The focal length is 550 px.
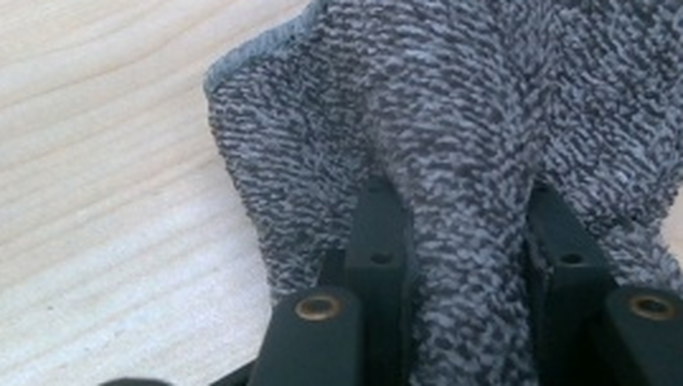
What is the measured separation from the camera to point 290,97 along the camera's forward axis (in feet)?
0.33

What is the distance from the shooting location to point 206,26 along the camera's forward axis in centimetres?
16.3

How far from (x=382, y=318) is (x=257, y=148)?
1.80 inches

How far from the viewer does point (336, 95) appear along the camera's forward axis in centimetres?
9.5

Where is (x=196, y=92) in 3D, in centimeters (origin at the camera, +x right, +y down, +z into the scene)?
(-3.9, -2.7, 15.5)

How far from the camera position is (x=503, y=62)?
0.08 m

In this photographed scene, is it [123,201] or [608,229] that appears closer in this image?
[608,229]

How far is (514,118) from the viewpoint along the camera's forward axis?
0.265 feet

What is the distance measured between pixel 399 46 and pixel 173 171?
0.08 m

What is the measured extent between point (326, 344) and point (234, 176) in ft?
0.17

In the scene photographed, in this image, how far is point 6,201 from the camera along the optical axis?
146 millimetres

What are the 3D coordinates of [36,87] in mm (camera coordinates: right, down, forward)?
(-82, -29, 158)

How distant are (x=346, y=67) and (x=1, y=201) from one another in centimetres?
10.4

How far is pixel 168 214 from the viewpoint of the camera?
0.14 metres

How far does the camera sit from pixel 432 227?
77mm

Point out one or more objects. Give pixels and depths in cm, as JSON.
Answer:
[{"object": "grey cloth", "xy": [473, 135], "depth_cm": 7.9}]

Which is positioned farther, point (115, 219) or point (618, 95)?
point (115, 219)
